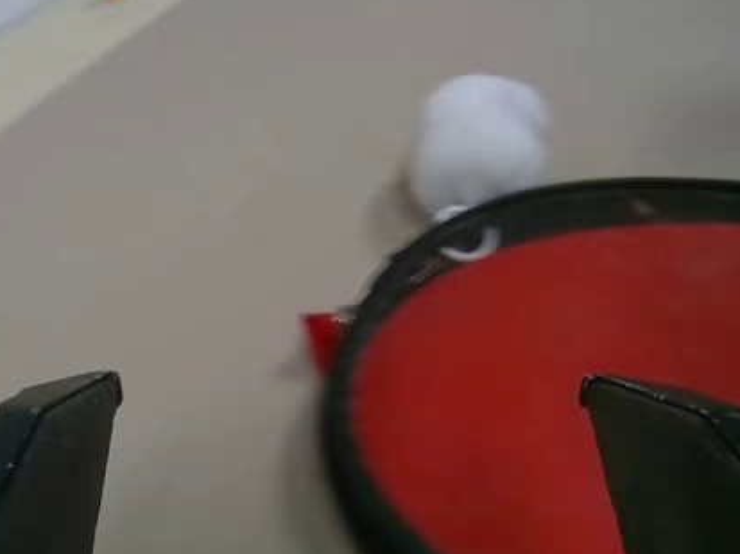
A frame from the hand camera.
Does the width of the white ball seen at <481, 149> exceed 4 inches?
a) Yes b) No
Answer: b) No
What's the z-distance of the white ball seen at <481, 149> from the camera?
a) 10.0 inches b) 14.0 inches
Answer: a) 10.0 inches
